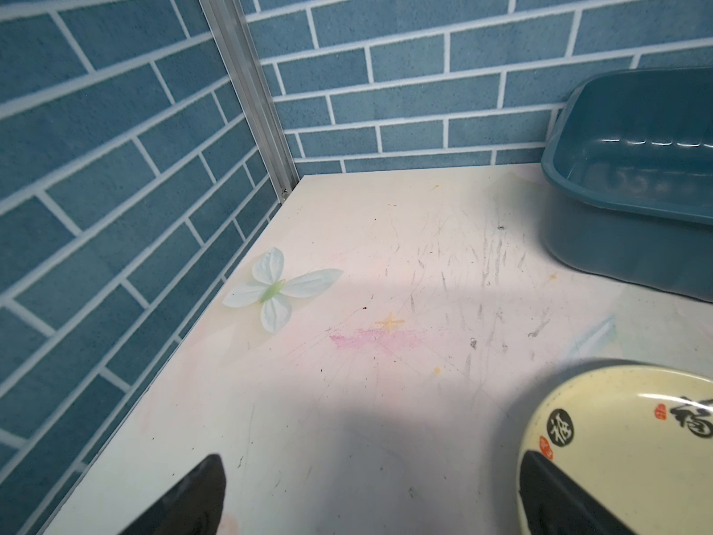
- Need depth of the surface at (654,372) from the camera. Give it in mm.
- It's about 158 mm away.
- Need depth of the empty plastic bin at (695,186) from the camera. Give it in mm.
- It's about 258 mm away.
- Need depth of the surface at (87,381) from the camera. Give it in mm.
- It's about 274 mm away.
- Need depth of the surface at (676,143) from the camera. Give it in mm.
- It's about 273 mm away.
